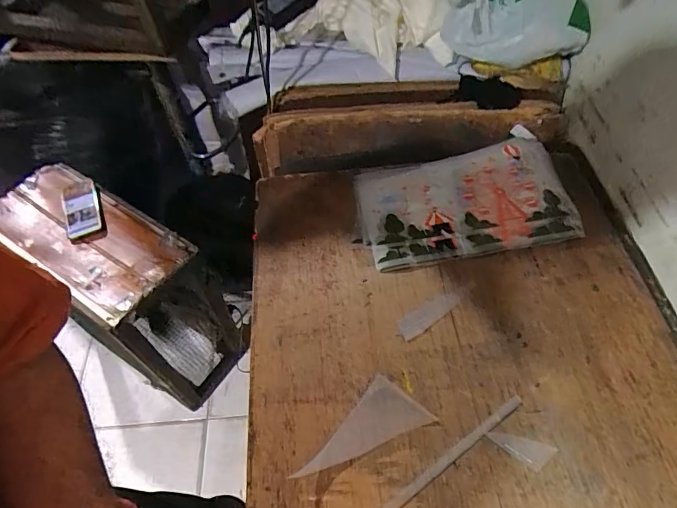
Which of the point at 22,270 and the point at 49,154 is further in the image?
the point at 49,154

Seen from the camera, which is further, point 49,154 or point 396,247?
point 49,154

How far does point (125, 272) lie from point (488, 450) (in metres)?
0.781

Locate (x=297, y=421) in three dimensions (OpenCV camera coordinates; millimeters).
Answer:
(-53, 218, 564)

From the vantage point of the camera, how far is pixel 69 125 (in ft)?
4.163

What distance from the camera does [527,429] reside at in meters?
0.542

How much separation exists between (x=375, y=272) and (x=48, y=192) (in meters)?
0.843

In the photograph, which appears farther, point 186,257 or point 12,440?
point 186,257

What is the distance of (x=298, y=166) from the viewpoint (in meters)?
0.867

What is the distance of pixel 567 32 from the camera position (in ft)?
2.655

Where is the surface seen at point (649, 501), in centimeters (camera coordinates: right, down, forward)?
(36.9, 29.4, 49.1)

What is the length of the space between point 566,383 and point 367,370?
0.271 m

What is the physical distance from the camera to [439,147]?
2.916 ft

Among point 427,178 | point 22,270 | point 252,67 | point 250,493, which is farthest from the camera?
point 252,67

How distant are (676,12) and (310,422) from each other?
767 millimetres

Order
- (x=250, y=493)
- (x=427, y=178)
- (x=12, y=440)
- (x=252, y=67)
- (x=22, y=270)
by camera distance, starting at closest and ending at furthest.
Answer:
(x=12, y=440), (x=22, y=270), (x=250, y=493), (x=427, y=178), (x=252, y=67)

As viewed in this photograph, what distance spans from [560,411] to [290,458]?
13.96 inches

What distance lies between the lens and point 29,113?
1212 millimetres

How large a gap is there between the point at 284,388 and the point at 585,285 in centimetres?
48.4

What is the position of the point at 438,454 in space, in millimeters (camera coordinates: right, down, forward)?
(125, 250, 531)

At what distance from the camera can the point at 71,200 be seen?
1.037 m

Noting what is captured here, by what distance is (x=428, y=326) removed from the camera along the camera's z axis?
0.633 meters

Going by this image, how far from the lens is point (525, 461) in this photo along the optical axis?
0.519 m
